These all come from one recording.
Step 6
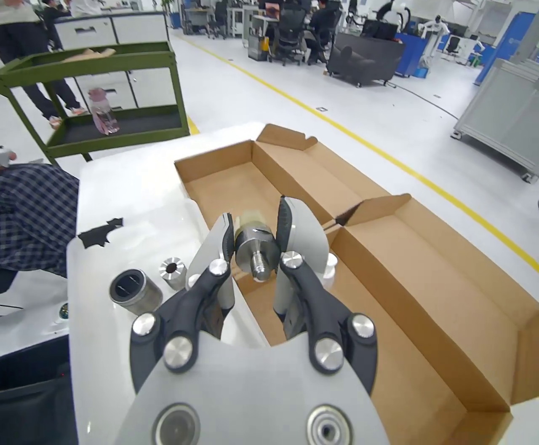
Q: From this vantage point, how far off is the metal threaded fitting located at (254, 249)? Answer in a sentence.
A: From the viewpoint of this photo, the metal threaded fitting located at (254, 249) is 106mm away.
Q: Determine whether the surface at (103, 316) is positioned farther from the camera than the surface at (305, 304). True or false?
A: true
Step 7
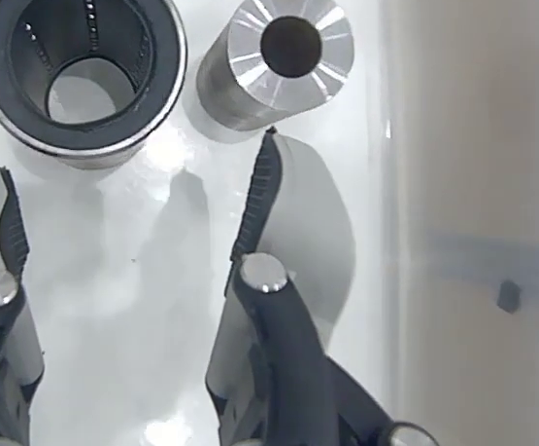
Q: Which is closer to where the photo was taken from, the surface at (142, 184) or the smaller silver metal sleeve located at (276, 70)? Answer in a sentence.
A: For the surface at (142, 184) versus the smaller silver metal sleeve located at (276, 70), closer to the camera is the smaller silver metal sleeve located at (276, 70).
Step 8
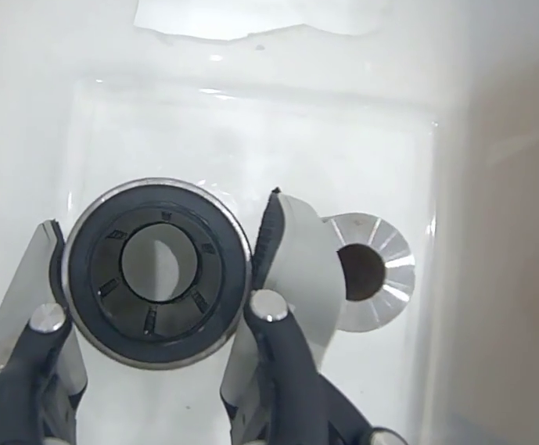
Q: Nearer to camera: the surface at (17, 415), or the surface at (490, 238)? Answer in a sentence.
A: Of the surface at (490, 238) and the surface at (17, 415), the one nearer the lens is the surface at (17, 415).
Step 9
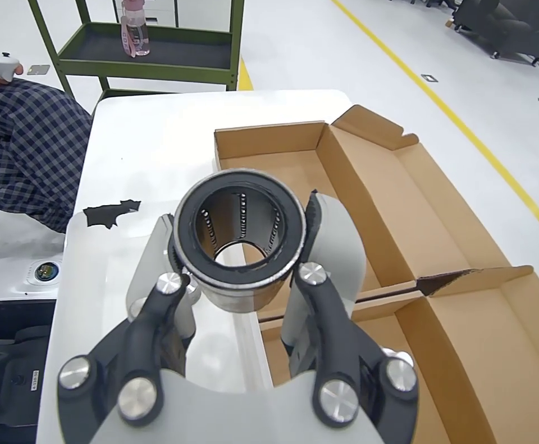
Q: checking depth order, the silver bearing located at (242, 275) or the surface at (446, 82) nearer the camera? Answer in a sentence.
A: Between the silver bearing located at (242, 275) and the surface at (446, 82), the one closer to the camera is the silver bearing located at (242, 275).
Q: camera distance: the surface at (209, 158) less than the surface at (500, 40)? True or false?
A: true
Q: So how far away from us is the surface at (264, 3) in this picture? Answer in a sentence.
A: The range from the camera to the surface at (264, 3) is 2624mm.
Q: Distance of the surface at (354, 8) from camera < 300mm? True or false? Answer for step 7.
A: true
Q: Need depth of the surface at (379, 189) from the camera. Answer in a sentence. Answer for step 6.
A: In camera coordinates, the surface at (379, 189) has a depth of 518mm.
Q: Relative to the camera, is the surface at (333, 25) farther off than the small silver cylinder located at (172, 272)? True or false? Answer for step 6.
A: true
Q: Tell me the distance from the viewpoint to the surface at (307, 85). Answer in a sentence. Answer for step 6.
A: The camera's distance to the surface at (307, 85) comes out to 2919mm.
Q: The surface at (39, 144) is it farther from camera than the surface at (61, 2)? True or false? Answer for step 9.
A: false
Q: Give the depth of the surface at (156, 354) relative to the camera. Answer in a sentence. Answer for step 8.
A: The camera is separated from the surface at (156, 354) by 95mm.
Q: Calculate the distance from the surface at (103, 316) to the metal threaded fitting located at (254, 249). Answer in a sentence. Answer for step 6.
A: Between the surface at (103, 316) and the metal threaded fitting located at (254, 249), the distance is 344mm.
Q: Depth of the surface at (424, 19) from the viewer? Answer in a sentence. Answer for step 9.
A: The range from the camera to the surface at (424, 19) is 3037mm.
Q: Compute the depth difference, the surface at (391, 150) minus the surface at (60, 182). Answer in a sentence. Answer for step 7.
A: The range offset of the surface at (391, 150) beyond the surface at (60, 182) is 35mm.
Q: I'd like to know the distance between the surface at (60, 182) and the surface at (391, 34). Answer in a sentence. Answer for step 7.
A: The direct distance between the surface at (60, 182) and the surface at (391, 34) works out to 143mm.
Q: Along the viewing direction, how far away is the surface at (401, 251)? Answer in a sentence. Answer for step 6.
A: Seen from the camera, the surface at (401, 251) lies at a depth of 354mm.
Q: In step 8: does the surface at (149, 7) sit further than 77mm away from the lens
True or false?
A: true
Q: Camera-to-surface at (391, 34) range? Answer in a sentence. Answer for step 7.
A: The estimated depth of the surface at (391, 34) from the camera is 193mm.
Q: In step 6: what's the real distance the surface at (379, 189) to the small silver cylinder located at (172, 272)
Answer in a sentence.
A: The direct distance between the surface at (379, 189) and the small silver cylinder located at (172, 272) works out to 519mm.
